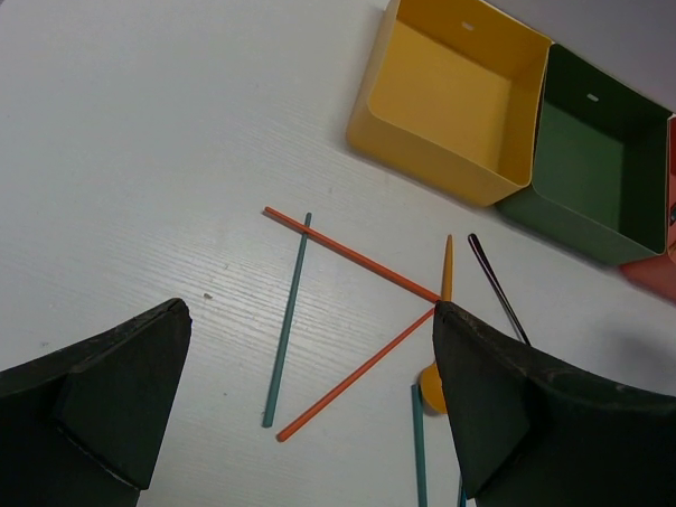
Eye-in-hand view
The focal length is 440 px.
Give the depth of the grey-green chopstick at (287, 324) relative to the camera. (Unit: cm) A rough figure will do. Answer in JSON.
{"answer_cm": 37}

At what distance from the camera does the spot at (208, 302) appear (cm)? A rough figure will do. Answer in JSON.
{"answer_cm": 36}

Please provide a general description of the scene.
Several thin sticks in orange-red, grey-green and a dark colour lie scattered on a white surface, along with a yellow-orange utensil. Yellow, green and red open containers stand in a row towards the upper right. Two dark gripper fingers extend into view from the lower part of the image.

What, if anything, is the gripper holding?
Nothing; its fingers are open.

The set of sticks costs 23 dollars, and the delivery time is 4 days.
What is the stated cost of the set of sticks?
The set of sticks costs 23 dollars.

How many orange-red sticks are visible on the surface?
There are two orange-red sticks.

